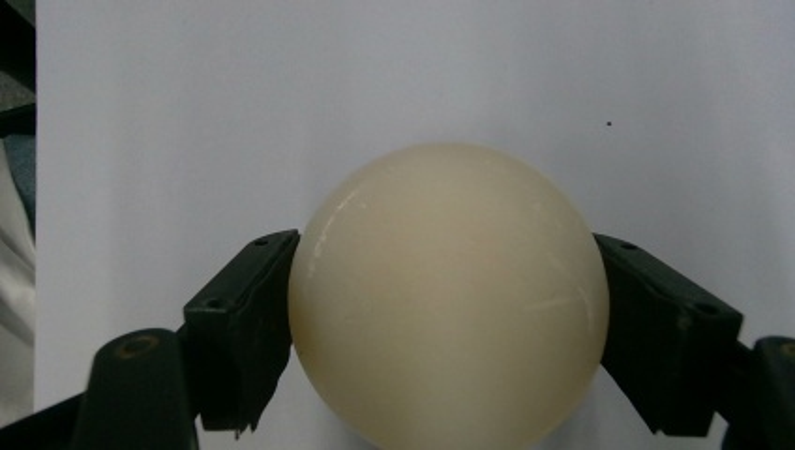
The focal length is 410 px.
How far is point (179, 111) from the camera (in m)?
0.125
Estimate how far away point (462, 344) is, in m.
0.066
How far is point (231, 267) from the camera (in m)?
0.077
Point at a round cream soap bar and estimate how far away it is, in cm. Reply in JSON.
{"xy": [449, 284], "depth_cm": 6.6}
